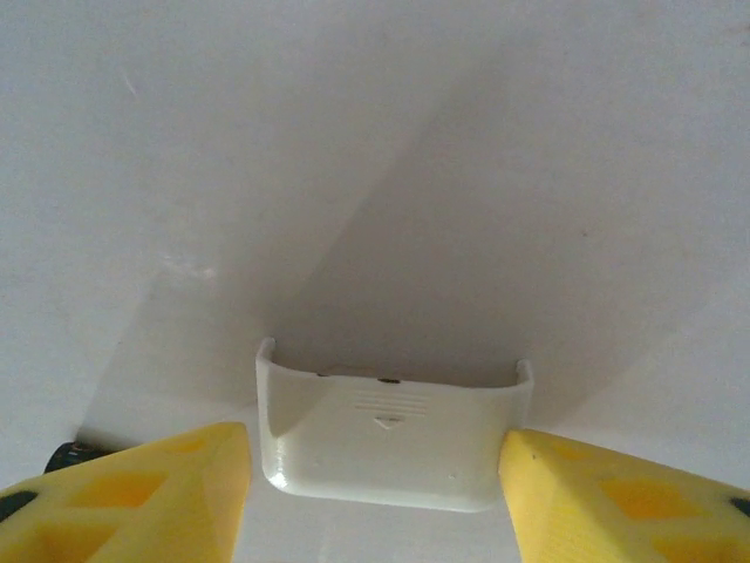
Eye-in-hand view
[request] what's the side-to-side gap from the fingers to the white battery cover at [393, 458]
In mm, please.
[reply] 3 right
